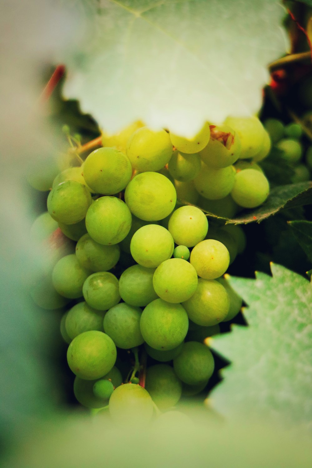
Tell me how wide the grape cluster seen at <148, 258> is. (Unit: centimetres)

7.0cm.

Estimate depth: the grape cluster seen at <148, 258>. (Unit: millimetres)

139mm.

